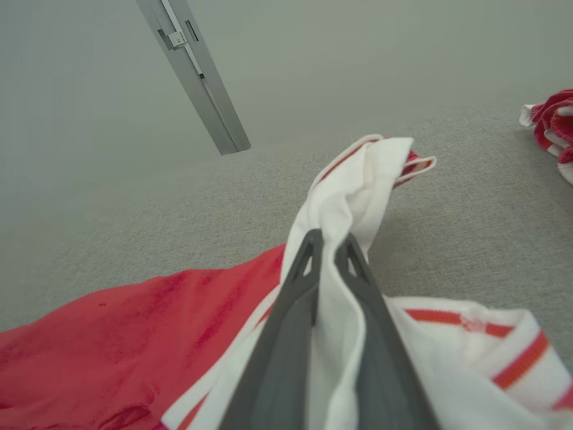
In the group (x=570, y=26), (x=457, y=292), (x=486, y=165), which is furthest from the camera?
(x=570, y=26)

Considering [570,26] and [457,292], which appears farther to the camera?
[570,26]

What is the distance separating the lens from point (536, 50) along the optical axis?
510 mm

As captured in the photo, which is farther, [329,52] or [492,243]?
[329,52]

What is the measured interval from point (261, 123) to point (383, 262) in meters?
0.54

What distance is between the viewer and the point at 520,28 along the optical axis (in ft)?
1.61

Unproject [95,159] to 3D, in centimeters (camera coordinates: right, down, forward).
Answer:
(-44.4, -13.0, 72.8)

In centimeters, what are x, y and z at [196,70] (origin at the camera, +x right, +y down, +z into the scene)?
(-17.5, -28.3, 58.8)

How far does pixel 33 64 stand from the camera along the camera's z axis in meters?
0.59

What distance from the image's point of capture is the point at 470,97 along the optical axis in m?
0.32

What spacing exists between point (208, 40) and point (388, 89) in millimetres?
359

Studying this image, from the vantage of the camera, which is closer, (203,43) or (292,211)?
(292,211)

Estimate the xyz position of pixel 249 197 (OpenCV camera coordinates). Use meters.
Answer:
(-0.034, -0.017, 0.283)

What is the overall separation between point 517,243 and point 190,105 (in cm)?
63.3

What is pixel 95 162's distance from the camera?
2.402ft

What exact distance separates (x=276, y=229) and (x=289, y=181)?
2.60 inches

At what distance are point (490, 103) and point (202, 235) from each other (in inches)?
12.44

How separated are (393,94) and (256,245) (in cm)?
51.4

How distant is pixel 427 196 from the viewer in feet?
0.67

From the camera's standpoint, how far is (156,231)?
293 mm

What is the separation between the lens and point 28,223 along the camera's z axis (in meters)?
0.45

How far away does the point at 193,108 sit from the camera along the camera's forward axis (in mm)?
639

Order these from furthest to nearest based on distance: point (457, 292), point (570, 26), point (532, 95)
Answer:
point (570, 26) > point (532, 95) > point (457, 292)
